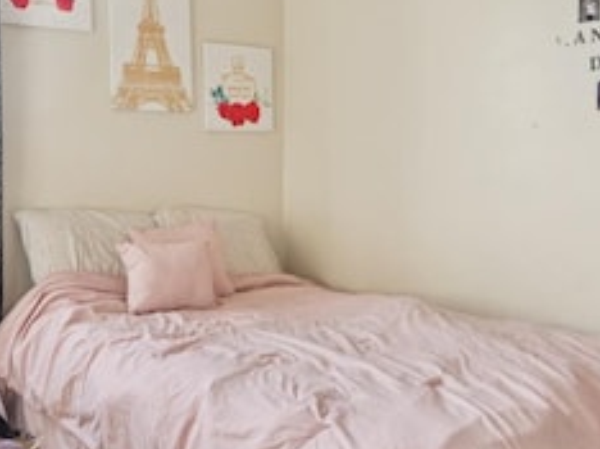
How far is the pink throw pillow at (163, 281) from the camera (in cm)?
276.0
